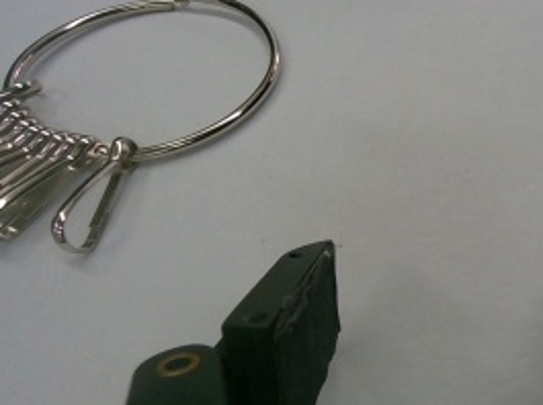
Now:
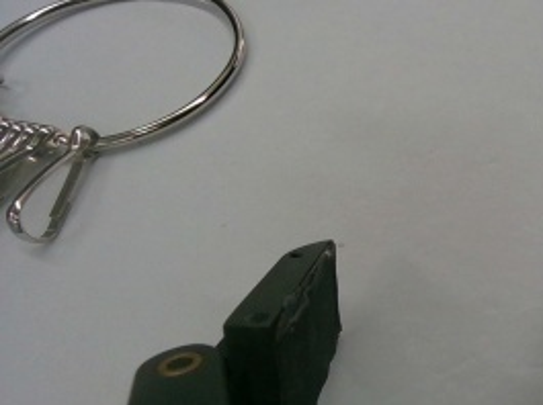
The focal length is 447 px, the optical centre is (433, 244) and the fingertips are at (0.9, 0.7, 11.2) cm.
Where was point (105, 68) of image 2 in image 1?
[141, 79]
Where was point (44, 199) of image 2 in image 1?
[85, 210]
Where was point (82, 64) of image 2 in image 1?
[119, 74]
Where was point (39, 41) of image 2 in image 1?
[77, 50]
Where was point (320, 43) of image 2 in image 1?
[354, 59]
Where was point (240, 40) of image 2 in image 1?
[275, 54]
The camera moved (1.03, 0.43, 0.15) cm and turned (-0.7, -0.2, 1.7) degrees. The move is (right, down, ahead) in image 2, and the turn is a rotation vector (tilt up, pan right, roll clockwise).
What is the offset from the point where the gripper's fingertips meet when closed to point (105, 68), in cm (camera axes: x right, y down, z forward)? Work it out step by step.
Match in image 1: (141, 79)
Lens distortion: small
Without the rotation = (141, 79) rotated by (0.7, 0.2, -1.7) degrees = (137, 82)
Parallax in x = 137 − 105 = 32 px
Pixels from centre = 137 − 433 = -296 px
Depth = (focal length × move right − pixels from centre × move ahead) ÷ parallax = (447 × 1.03 − (-296) × 0.15) ÷ 32 = (460.41 − (-44.4)) ÷ 32 = 504.81 ÷ 32 = 15.8 cm
Right of the camera = (x − centre x) × depth ÷ focal length = (105 − 433) × 15.8 ÷ 447 = -11.6 cm
Down from the camera = (y − centre y) × depth ÷ focal length = (68 − 244) × 15.8 ÷ 447 = -6.2 cm
Offset = (right, down, depth) − fingertips = (-11.6, -6.2, 15.8) − (0.9, 0.7, 11.2) = (-12.5, -6.9, 4.6) cm
If I closed now, would that point be between the fingertips? no
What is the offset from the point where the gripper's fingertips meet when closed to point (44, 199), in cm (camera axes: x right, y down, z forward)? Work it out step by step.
Match in image 1: (85, 210)
Lens distortion: small
Without the rotation = (85, 210) rotated by (0.7, 0.2, -1.7) degrees = (86, 215)
Parallax in x = 86 − 44 = 42 px
Pixels from centre = 86 − 433 = -347 px
Depth = (focal length × move right − pixels from centre × move ahead) ÷ parallax = (447 × 1.03 − (-347) × 0.15) ÷ 42 = (460.41 − (-52.05)) ÷ 42 = 512.46 ÷ 42 = 12.2 cm
Right of the camera ≈ -10.8 cm
Down from the camera ≈ -1.3 cm
Offset = (right, down, depth) − fingertips = (-10.8, -1.3, 12.2) − (0.9, 0.7, 11.2) = (-11.7, -2.0, 1.0) cm
If I closed now, would that point be between the fingertips? no
